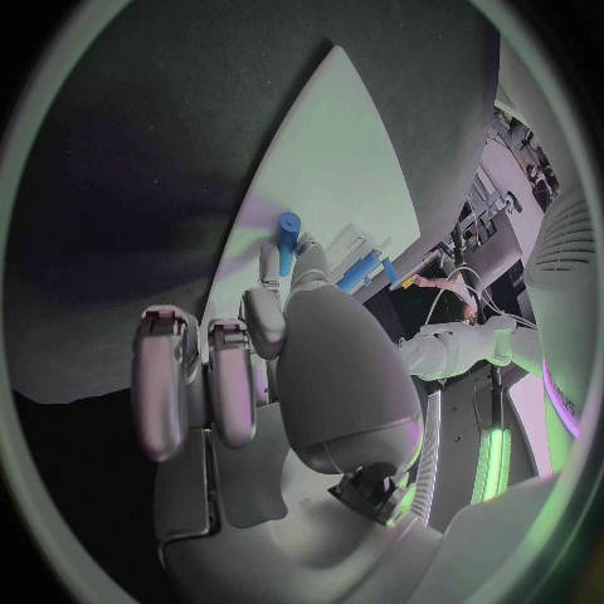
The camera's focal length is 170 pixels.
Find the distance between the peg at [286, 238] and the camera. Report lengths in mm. 109 mm.
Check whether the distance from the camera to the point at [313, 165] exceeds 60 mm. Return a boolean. True
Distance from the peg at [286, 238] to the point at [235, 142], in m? 0.058 m.
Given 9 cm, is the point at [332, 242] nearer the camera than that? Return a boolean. False
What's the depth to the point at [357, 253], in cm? 17.9 cm.
